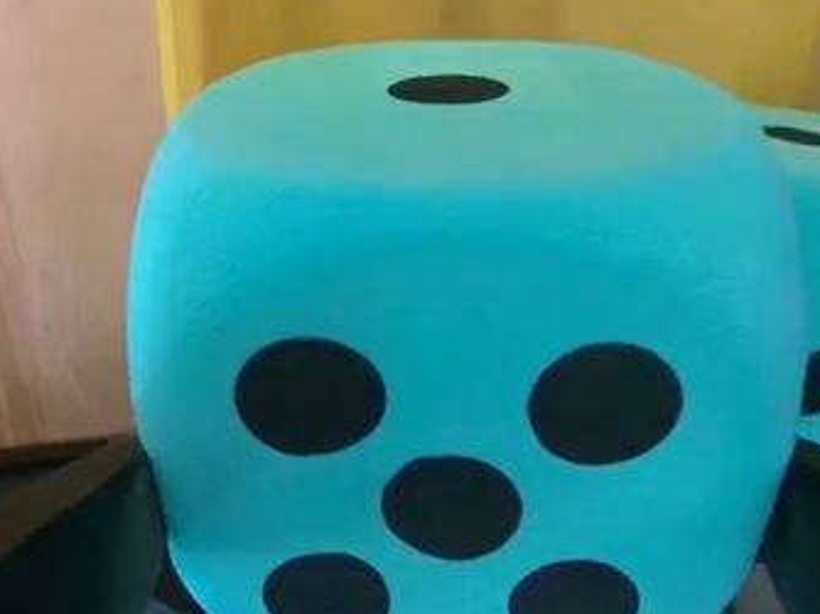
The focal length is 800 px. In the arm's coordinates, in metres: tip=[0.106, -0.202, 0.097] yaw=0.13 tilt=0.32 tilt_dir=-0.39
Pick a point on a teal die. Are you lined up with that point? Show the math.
Teal die: pixel (457, 364)
Going straight down, the gripper lands at: (463, 457)
Offset right in the image ≈ -0.006 m
Offset up in the image ≈ 0.024 m
Image right, in the arm's axes = (cos(yaw), sin(yaw)) = (cos(0.13), sin(0.13)) = (0.992, 0.130)
Image up, in the arm's axes = (-sin(yaw), cos(yaw)) = (-0.130, 0.992)
Move = offset right × image right + offset up × image up = -0.006 × (0.992, 0.130) + 0.024 × (-0.130, 0.992) = (-0.009, 0.023) m
New position = tip + move = (0.106, -0.202) + (-0.009, 0.023) = (0.097, -0.179) m
Length of the move = √((-0.009)² + 0.023²) = 0.025 m
Lined up (within 0.02 m)? 0.025 ≥ 0.02, so no
